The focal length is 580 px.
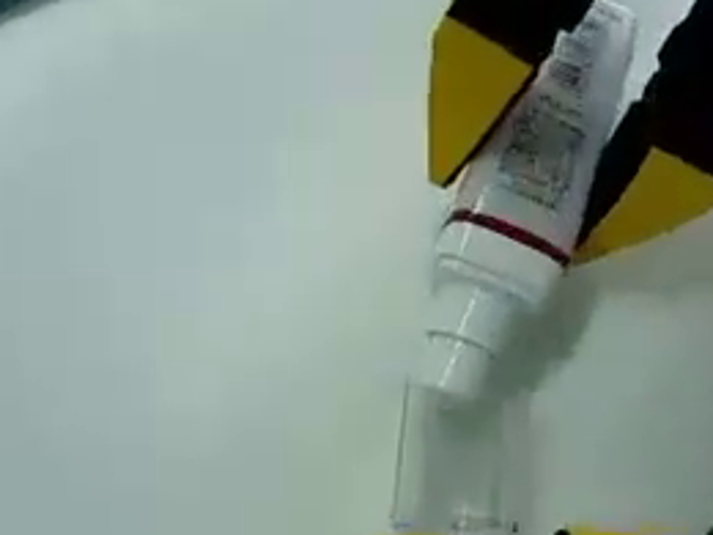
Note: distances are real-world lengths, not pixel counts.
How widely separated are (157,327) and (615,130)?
0.13 meters

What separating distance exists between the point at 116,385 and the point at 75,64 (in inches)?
5.05

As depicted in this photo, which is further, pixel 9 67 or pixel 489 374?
pixel 9 67

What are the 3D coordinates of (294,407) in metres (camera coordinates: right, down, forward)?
(-0.017, 0.035, 0.146)

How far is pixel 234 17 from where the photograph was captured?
0.646ft

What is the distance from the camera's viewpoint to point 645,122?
0.356 ft

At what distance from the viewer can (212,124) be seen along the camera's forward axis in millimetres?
180

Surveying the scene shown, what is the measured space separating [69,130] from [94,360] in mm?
86

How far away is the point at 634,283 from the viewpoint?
0.14m

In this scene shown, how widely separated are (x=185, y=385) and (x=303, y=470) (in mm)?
40

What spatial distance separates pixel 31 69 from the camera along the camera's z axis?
20.6 cm

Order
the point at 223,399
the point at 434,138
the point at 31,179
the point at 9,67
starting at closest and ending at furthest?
the point at 434,138, the point at 223,399, the point at 31,179, the point at 9,67

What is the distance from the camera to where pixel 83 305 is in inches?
6.46

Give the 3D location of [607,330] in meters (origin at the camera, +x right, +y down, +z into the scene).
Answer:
(0.065, 0.017, 0.141)

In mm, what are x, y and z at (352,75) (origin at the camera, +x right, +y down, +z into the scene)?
(-3, -61, 180)

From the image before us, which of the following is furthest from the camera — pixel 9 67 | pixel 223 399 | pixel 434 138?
pixel 9 67

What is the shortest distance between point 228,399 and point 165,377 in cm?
2.0

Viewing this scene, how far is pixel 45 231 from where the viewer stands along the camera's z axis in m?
0.17

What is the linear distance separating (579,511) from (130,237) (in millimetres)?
148

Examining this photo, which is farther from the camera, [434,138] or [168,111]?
[168,111]

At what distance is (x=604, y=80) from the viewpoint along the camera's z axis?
0.13m

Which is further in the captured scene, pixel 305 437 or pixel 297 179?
pixel 297 179

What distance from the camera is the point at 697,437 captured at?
127 millimetres
